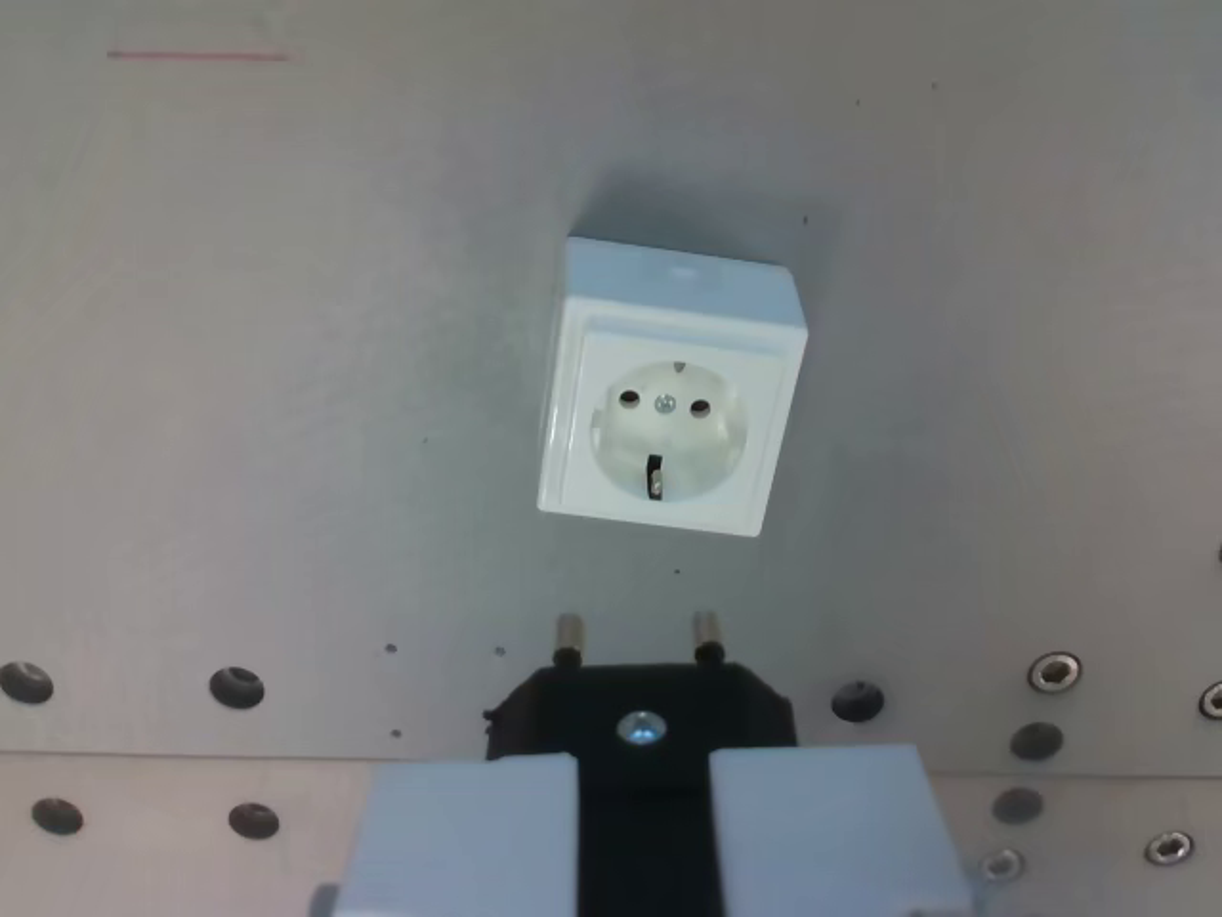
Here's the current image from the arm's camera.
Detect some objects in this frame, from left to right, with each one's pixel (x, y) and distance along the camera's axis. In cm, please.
- white power socket: [674, 375], 29.9 cm
- metal screw: [1003, 866], 44.1 cm
- metal screw: [1056, 671], 39.8 cm
- metal screw: [1167, 849], 44.4 cm

